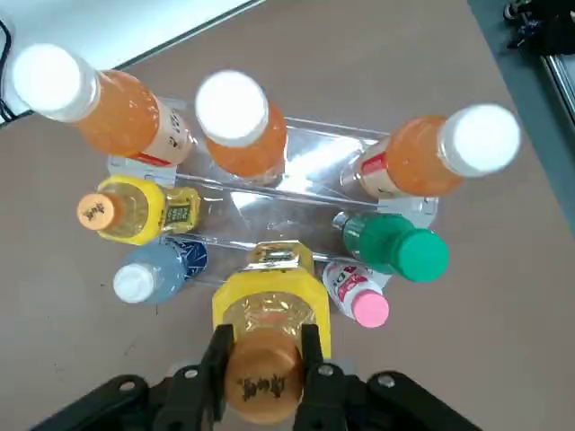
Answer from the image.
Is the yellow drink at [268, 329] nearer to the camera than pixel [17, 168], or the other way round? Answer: yellow drink at [268, 329]
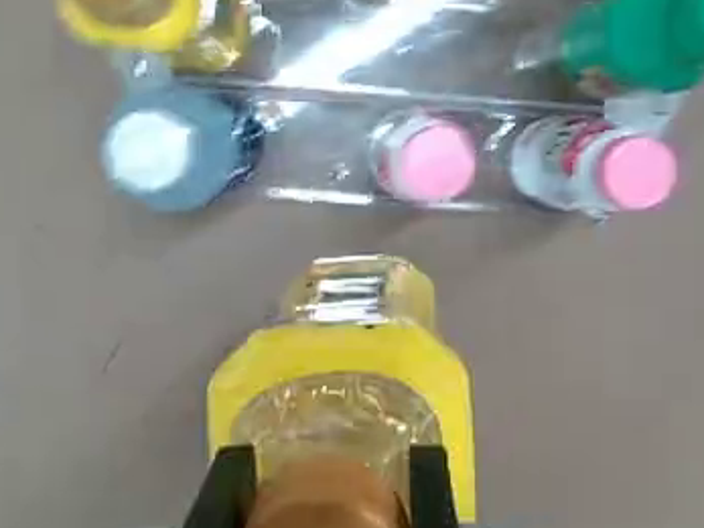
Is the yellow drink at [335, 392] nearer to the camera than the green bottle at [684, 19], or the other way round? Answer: yellow drink
